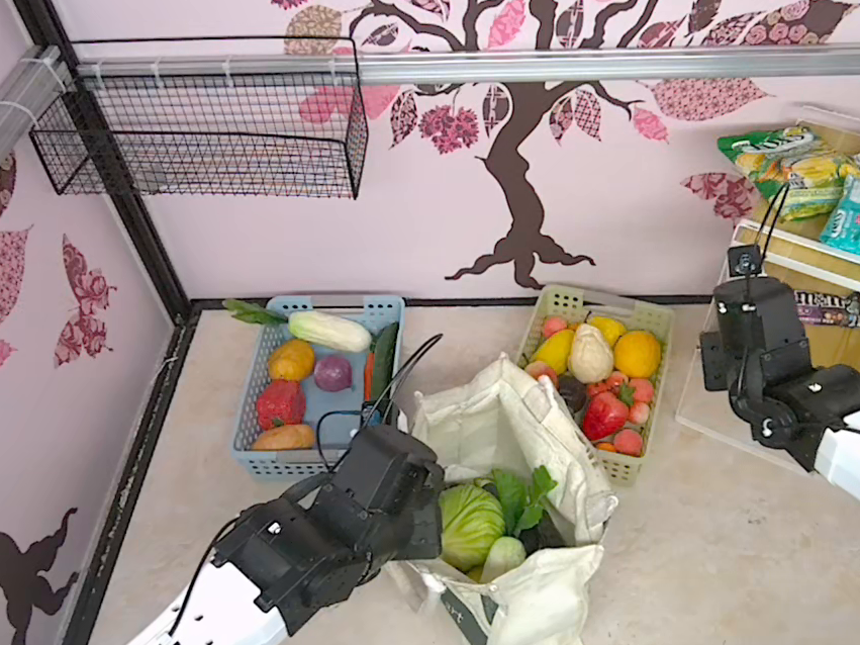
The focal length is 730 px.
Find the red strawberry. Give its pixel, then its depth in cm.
(605, 415), 103.7 cm
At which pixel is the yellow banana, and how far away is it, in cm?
(554, 351), 109.6 cm
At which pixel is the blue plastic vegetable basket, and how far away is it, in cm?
(317, 375), 109.4 cm
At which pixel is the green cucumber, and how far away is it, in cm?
(383, 354), 107.0 cm
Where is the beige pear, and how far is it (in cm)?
(591, 362), 105.1 cm
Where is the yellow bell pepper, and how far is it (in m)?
(294, 360), 1.082 m
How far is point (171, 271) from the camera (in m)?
1.194
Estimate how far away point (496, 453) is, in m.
0.983
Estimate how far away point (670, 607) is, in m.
0.907
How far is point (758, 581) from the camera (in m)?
0.926
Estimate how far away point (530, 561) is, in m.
0.691
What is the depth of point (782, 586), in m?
0.938
